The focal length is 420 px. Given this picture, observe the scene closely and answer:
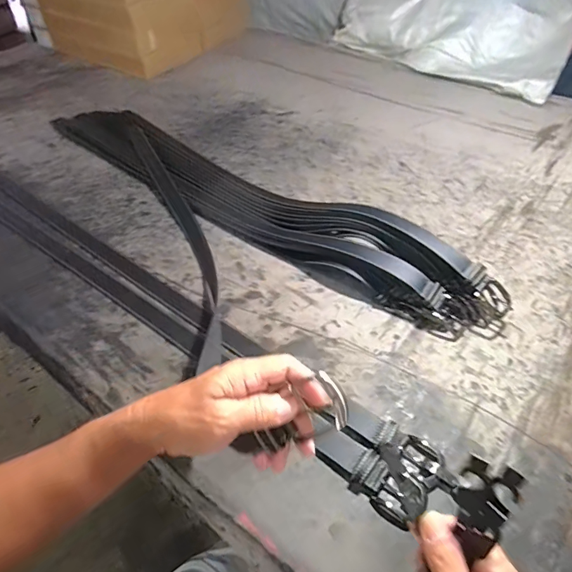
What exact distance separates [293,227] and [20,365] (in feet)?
3.965

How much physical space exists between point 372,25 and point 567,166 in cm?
65.8

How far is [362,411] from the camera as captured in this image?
53.6 cm

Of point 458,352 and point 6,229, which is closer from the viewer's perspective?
point 458,352

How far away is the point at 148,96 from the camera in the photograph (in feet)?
3.700

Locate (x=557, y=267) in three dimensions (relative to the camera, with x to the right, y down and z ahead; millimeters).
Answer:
(435, -29, 675)

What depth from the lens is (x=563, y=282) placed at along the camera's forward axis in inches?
25.72

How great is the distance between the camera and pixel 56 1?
1223 mm

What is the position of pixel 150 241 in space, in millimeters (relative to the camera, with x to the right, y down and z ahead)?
(-242, -80, 755)

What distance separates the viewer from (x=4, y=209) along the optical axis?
83.7 centimetres

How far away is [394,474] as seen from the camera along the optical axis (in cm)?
47.3

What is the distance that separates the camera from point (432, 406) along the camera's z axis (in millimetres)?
533

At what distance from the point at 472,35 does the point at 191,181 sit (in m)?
0.815

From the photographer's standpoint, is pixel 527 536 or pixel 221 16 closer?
pixel 527 536

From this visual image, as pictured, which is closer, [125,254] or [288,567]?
[288,567]

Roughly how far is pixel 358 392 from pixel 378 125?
2.235ft

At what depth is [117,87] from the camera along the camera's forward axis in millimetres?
1145

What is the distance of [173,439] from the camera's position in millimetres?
306

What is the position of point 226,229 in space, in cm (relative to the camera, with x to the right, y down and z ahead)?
(-10.7, -10.1, 75.9)

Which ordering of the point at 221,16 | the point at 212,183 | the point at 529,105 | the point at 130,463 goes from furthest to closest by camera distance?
the point at 221,16
the point at 529,105
the point at 212,183
the point at 130,463

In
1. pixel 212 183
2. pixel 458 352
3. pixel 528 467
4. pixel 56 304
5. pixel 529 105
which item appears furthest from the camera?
pixel 529 105

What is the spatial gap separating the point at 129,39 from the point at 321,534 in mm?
1385

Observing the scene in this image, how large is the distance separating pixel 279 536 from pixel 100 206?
2.169ft
